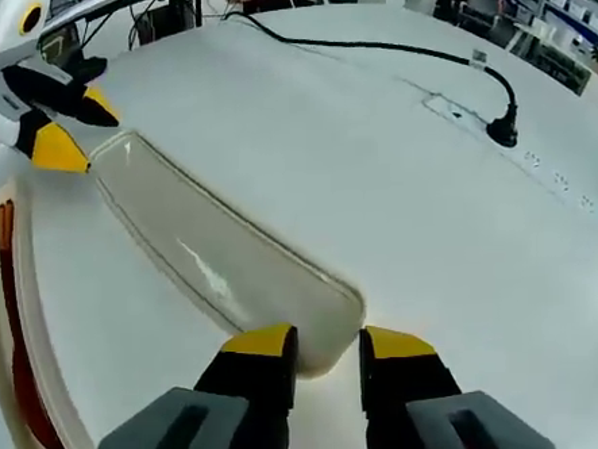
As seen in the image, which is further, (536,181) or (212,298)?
(536,181)

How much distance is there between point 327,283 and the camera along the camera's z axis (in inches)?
5.64

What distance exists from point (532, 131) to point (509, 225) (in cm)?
19.5

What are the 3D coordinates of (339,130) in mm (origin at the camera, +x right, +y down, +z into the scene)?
(33, -77, 224)

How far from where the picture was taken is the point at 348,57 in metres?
0.329

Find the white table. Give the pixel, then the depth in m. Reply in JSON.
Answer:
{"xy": [442, 214], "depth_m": 0.173}

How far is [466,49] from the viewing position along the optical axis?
0.440m

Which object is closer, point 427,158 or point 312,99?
point 427,158

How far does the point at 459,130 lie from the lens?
23.6 cm

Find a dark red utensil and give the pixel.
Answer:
[16,349]

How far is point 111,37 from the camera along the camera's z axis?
3.790 feet

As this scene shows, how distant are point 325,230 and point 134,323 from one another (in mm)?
121

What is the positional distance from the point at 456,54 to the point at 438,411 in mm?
561

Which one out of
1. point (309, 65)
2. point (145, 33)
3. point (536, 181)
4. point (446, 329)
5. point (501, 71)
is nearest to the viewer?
point (446, 329)

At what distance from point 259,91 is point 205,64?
0.385 feet

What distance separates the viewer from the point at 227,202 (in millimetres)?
173

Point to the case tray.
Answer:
[3,322]

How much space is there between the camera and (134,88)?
27.7cm

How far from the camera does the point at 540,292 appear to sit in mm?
133

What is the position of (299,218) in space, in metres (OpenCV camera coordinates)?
(0.000, -0.004, 0.170)
